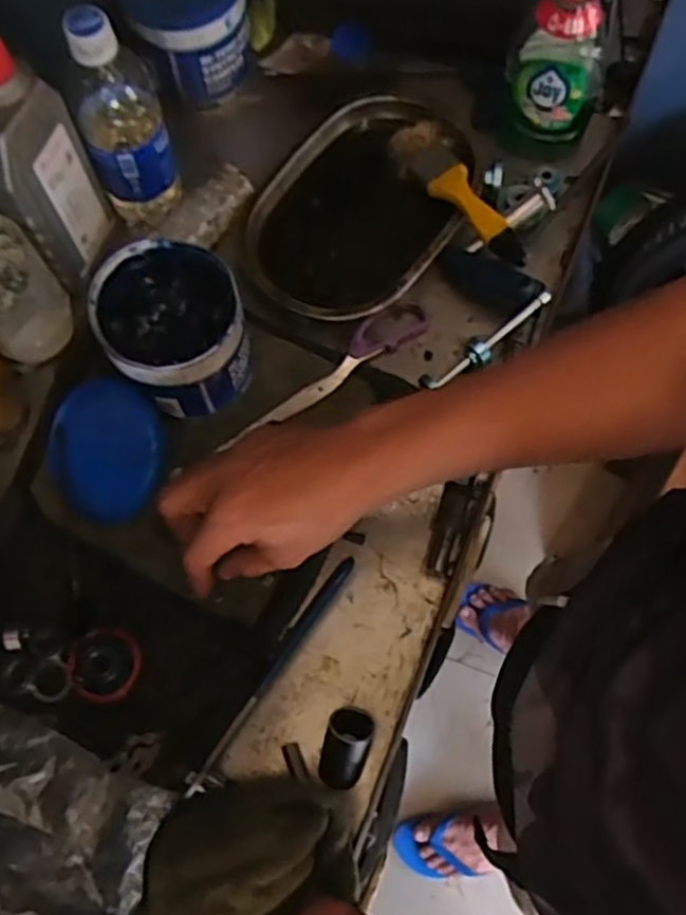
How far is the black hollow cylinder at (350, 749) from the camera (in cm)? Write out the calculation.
Opposite edges: (356, 708), (334, 791)
Physical size ≈ 5.7 cm
Size in the image = sqrt((356 - 334)^2 + (791 - 708)^2) = 86 px
Focal length ≈ 740 px
Depth = focal length * physical size / size in the image = 740 * 5.7 / 86 = 49.0 cm
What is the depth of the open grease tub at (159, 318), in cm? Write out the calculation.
Opposite edges: (170, 240), (171, 417)
Physical size ≈ 12.9 cm
Size in the image = sqrt((171 - 170)^2 + (417 - 240)^2) = 177 px
Depth = focal length * physical size / size in the image = 740 * 12.9 / 177 = 53.9 cm
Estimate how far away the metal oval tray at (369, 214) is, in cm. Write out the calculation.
Opposite edges: (436, 115), (277, 304)
Physical size ≈ 20.3 cm
Size in the image = sqrt((436 - 277)^2 + (304 - 115)^2) = 247 px
Depth = focal length * physical size / size in the image = 740 * 20.3 / 247 = 60.8 cm
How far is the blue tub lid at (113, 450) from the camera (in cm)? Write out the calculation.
Opposite edges: (106, 378), (106, 523)
Physical size ≈ 10.8 cm
Size in the image = 523 - 378 = 145 px
Depth = focal length * physical size / size in the image = 740 * 10.8 / 145 = 55.1 cm
